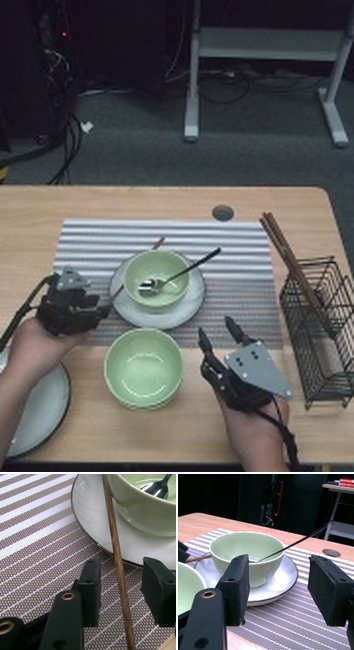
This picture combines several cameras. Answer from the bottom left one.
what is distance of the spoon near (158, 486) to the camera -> It's roughly 0.152 m from the lens.
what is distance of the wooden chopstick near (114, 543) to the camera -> It's roughly 0.110 m from the lens.
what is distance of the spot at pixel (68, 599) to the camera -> It's roughly 0.070 m from the lens.
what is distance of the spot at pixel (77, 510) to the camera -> It's roughly 0.157 m from the lens.
